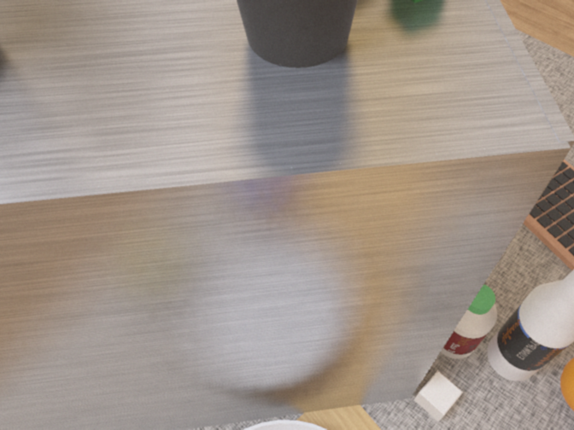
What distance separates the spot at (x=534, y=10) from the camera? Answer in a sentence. Looking through the camera, the spot at (x=534, y=10) is about 205.5 centimetres away.
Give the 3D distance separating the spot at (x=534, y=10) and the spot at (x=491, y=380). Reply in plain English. Straight-line distance, the spot at (x=534, y=10) to the spot at (x=491, y=380): 193.7 centimetres.
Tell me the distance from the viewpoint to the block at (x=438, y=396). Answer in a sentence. The block at (x=438, y=396) is at a depth of 55.9 centimetres.
